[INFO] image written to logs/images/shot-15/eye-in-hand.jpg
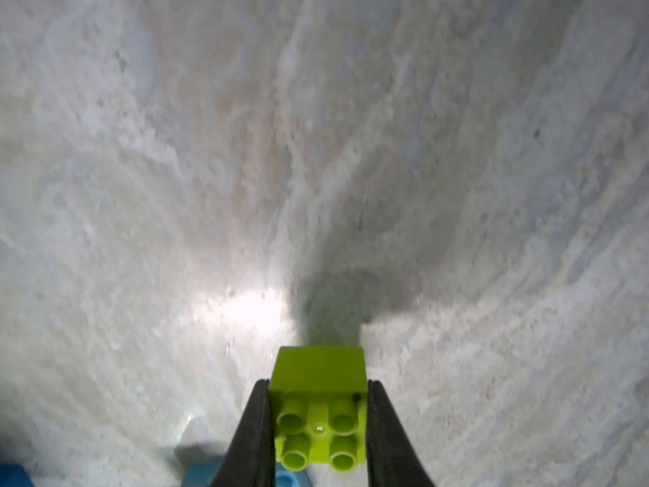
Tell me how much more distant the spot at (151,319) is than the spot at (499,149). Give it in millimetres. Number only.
32
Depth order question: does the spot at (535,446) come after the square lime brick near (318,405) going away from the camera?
Yes.
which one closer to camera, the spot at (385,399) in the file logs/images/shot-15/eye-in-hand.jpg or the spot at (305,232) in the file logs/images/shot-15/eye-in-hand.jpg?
spot at (385,399) in the file logs/images/shot-15/eye-in-hand.jpg
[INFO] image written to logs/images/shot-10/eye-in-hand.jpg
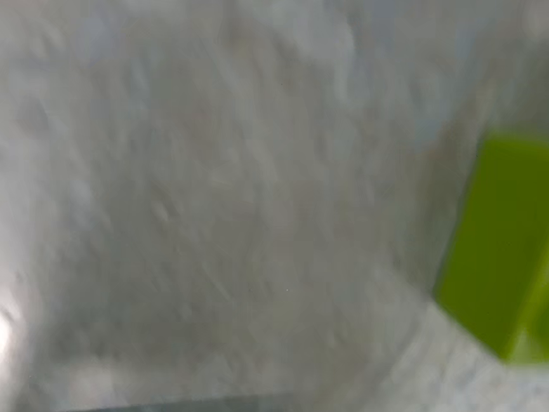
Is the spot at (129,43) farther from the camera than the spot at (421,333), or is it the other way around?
spot at (421,333)
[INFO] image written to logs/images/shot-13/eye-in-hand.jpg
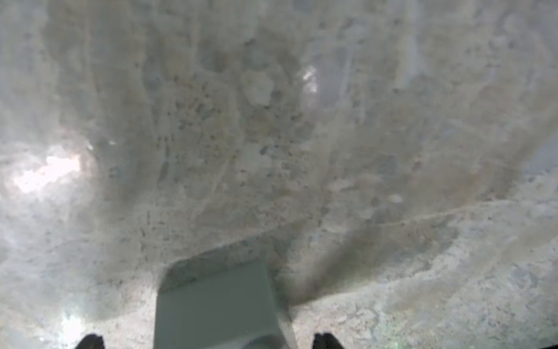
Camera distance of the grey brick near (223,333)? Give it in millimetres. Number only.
82
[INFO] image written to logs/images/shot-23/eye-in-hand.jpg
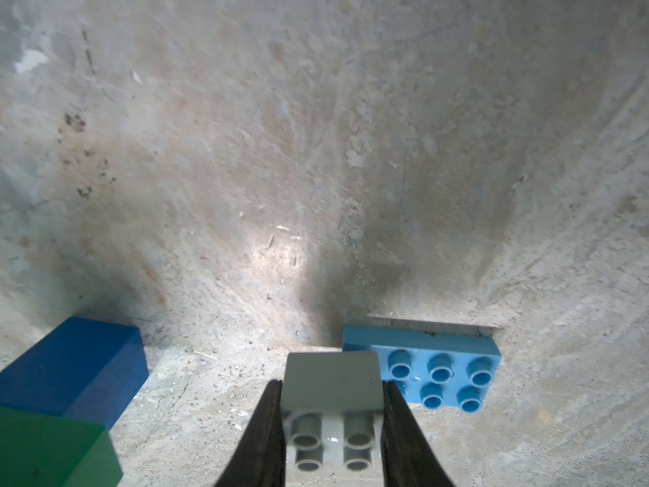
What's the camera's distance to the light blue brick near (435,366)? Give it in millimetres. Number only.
107
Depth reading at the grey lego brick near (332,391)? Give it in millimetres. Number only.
85
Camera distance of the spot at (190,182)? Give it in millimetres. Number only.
97
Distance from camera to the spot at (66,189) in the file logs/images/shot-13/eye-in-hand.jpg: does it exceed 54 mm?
Yes.
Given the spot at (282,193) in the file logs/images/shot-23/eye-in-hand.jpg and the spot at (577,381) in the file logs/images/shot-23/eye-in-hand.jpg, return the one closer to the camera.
spot at (282,193) in the file logs/images/shot-23/eye-in-hand.jpg
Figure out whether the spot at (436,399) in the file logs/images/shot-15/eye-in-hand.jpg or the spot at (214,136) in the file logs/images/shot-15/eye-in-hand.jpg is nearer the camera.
spot at (214,136) in the file logs/images/shot-15/eye-in-hand.jpg
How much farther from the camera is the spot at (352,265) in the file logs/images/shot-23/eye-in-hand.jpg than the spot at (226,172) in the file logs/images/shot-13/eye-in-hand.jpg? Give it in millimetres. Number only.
26
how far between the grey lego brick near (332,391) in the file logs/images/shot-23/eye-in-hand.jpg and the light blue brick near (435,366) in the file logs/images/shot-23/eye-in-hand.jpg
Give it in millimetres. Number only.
47
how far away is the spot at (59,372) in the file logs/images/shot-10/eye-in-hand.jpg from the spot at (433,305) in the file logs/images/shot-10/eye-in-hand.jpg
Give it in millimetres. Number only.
77
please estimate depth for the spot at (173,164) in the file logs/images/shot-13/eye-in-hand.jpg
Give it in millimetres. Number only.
75
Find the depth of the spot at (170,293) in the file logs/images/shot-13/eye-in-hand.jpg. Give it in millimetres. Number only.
93
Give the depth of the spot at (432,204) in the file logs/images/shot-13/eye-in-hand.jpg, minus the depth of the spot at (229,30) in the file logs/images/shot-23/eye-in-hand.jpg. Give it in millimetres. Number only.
24
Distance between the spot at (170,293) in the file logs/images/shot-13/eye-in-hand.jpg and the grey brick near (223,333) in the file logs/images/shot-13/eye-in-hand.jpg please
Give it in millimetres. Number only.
20
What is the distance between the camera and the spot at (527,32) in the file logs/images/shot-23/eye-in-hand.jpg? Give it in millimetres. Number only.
70
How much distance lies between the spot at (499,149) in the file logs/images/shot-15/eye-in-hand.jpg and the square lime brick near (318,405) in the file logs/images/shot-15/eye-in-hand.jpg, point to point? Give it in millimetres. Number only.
94
